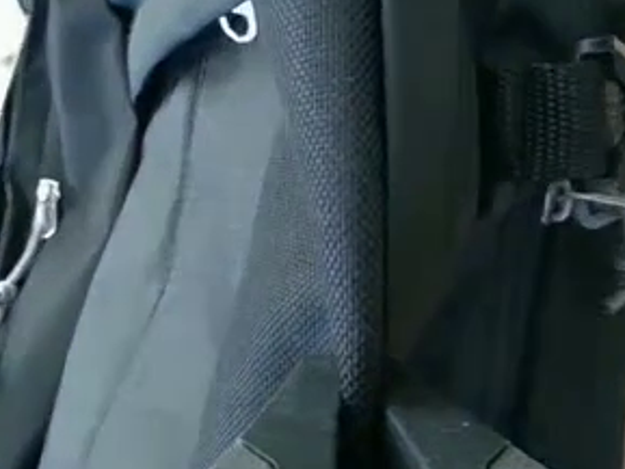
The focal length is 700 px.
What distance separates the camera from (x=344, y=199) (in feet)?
0.320

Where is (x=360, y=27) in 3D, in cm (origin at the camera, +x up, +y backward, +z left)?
(2.8, -9.7, -0.6)

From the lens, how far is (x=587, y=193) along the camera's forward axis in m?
0.165

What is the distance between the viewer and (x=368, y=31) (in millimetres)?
97

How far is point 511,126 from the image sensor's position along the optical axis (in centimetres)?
13.9

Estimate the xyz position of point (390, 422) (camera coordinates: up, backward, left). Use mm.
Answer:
(-22, -82, -9)

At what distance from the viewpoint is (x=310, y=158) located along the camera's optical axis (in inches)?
3.90

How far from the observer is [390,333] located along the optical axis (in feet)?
0.324

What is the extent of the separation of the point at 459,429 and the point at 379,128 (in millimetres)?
42

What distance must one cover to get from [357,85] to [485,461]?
0.052 meters

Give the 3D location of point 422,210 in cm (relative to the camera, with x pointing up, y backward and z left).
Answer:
(0.3, -10.4, -1.6)

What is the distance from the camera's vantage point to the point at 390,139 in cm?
9.9

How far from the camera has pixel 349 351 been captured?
3.78 inches

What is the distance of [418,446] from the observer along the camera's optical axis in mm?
74

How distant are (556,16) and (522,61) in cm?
1.2
